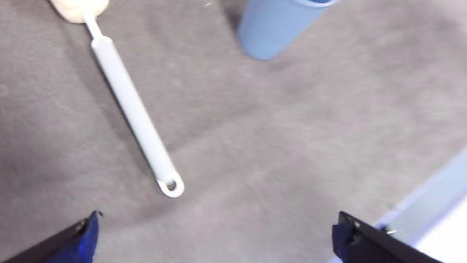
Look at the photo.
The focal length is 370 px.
**Relative to the gripper, where exactly is the cup at column 282, row 15: left/right, above/below, ahead/behind? [metres]**
right by 0.064m, then up by 0.069m, then forward by 0.276m

